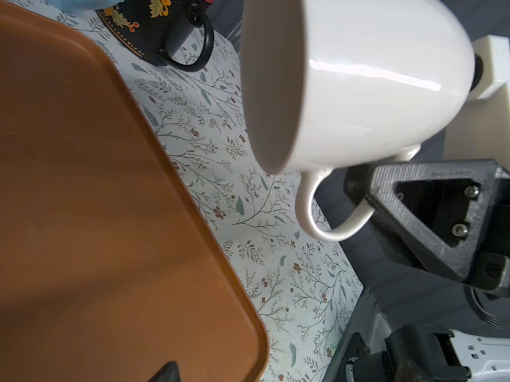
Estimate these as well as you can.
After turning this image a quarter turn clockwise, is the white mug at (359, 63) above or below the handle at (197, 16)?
below
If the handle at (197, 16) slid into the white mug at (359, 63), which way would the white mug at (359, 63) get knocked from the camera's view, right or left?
right
